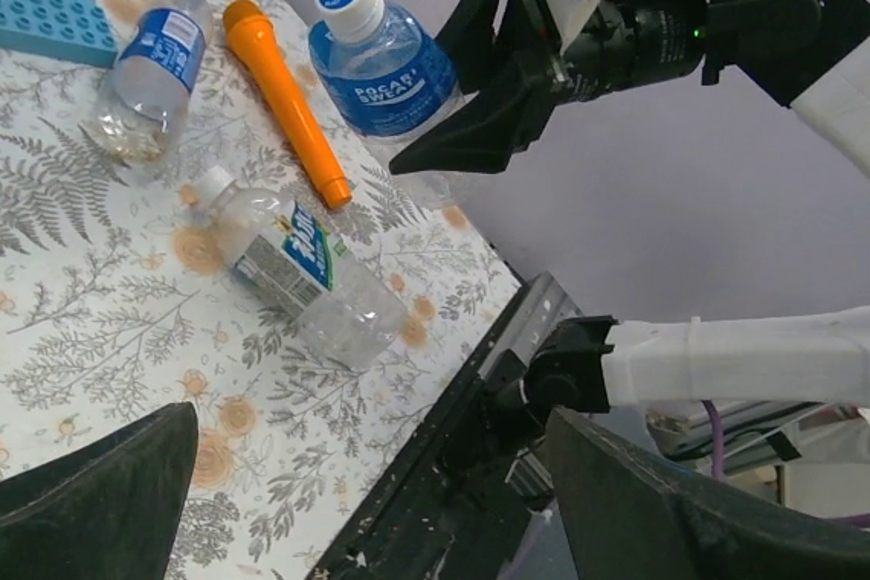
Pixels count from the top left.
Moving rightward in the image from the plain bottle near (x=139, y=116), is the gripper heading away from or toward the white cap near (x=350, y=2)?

toward

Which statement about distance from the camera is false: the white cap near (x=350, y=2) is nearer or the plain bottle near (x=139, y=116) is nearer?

the plain bottle is nearer

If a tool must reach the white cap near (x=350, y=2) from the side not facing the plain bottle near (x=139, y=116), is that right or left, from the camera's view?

right

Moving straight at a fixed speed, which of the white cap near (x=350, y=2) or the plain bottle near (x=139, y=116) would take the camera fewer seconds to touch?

the white cap

